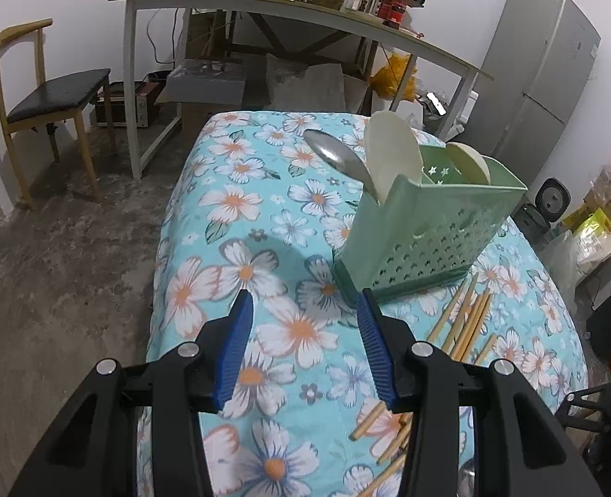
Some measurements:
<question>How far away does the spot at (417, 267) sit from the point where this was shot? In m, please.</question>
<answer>0.254</answer>
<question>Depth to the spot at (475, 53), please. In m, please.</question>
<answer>1.585</answer>
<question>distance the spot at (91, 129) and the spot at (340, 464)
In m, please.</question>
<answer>1.748</answer>
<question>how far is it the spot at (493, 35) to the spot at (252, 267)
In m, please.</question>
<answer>2.600</answer>
